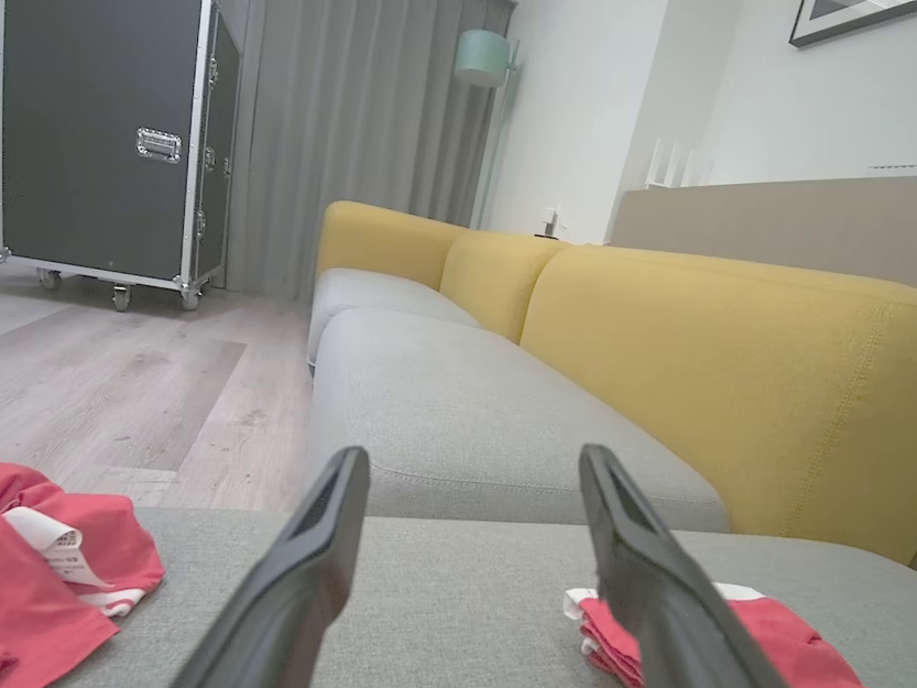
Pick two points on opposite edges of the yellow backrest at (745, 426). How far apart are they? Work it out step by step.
True size ~ 41.5 cm
Edge pixels: (729, 515), (774, 267)
Size in the image = sqrt((774 - 729)**2 + (515 - 267)**2) = 252 px
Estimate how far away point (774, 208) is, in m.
1.226
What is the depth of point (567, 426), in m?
0.815
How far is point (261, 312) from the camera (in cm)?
283.6
